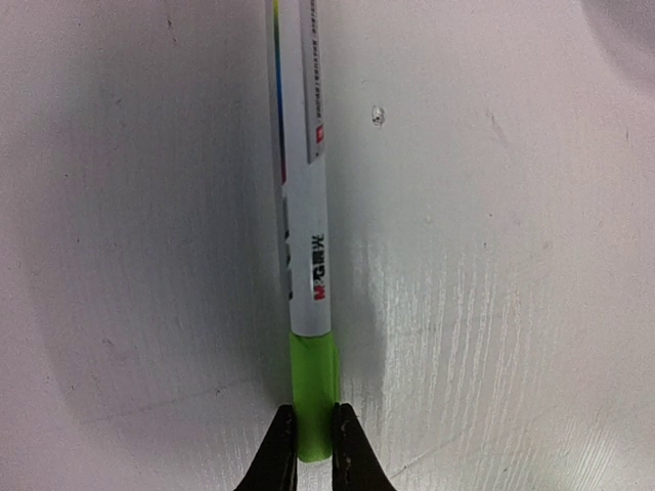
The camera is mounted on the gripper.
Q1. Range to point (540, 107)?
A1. Roughly 9.3 centimeters from the viewpoint.

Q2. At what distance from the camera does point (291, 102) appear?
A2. Roughly 7.9 centimeters from the viewpoint.

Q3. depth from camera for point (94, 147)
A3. Depth: 8.2 centimeters.

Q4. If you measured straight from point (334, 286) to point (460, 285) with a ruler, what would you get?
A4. Close to 3.8 centimeters.

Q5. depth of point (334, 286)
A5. 9.4 centimeters, roughly.

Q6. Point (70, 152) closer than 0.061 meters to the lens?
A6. no

